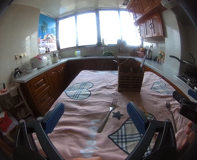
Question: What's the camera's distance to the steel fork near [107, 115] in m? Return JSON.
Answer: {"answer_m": 0.264}

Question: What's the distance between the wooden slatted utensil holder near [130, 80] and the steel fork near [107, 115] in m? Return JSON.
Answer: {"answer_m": 0.223}

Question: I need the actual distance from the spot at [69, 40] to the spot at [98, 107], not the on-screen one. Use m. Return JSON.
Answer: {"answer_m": 2.361}

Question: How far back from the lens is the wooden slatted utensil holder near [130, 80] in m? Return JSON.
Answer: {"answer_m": 0.375}

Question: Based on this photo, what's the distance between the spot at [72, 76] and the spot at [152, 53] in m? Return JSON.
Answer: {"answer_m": 1.962}

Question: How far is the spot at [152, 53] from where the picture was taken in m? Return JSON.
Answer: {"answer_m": 1.301}

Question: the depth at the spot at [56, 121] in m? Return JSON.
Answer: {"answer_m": 0.079}

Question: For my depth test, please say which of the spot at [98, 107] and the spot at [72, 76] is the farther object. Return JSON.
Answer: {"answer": "spot at [72, 76]"}

